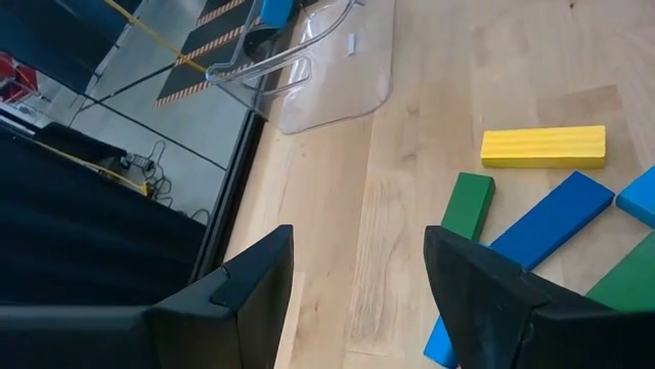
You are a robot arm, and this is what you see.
The move that takes the tool tip to the yellow block seen at (560, 148), in its own frame, is 6 inches right, 0 inches up and 5 inches forward.
Aligning the TCP with the green bar seen at (472, 196) requires a shift to the right.
The distance separating the blue block seen at (636, 199) from the fingertips is 7 inches.
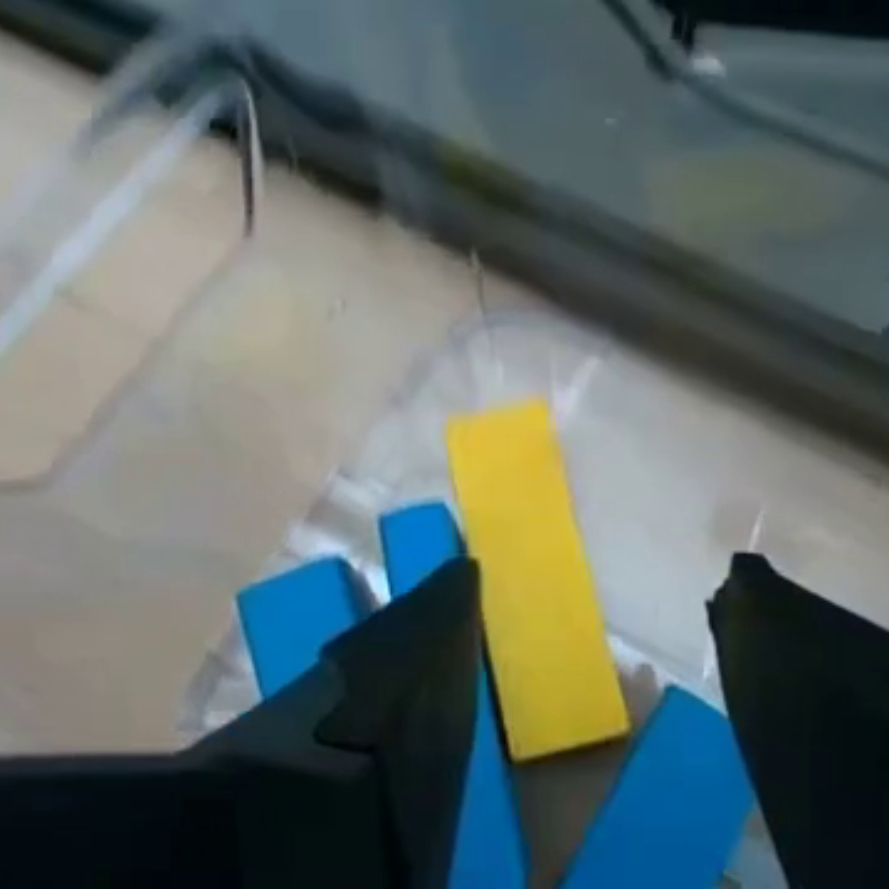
The move that takes the tool tip to the yellow block seen at (561, 705), in its own frame, is 0 inches left, 2 inches down and 1 inch forward.
Aligning the TCP with the long blue block seen at (418, 532) requires a shift to the left.
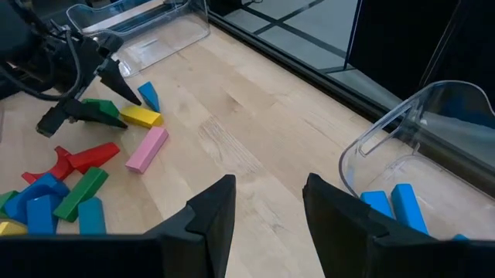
The move that takes the tool tip to the long blue block seen at (47, 185), in its own frame, is 11 inches left, 5 inches down and 7 inches forward.
Aligning the TCP with the pink block seen at (141, 157) requires a shift to the left.
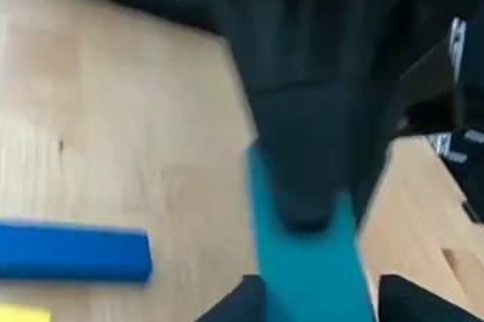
Aligning the TCP with the blue block seen at (62, 252) requires a shift to the left.
